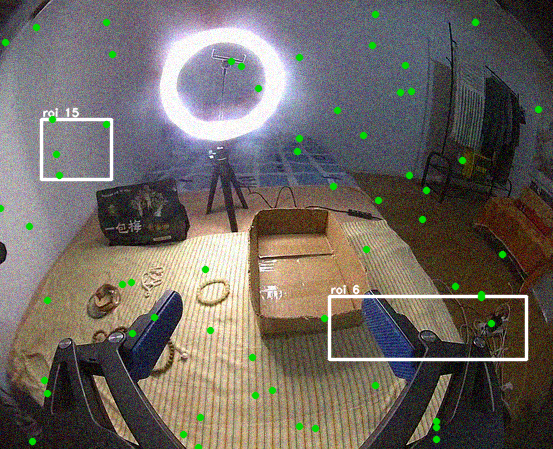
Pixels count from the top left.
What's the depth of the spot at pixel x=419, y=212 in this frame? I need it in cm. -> 124.6
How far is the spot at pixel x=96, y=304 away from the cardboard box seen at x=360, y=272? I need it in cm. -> 47.9
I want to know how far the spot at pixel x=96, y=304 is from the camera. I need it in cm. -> 28.0
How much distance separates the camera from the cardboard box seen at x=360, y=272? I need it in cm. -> 31.9
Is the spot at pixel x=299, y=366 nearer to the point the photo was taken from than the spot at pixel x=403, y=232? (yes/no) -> Yes.
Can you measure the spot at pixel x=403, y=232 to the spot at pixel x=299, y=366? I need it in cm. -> 109.7
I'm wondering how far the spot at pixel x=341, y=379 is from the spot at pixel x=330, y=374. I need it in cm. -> 1.7
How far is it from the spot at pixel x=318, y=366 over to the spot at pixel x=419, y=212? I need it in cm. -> 143.8
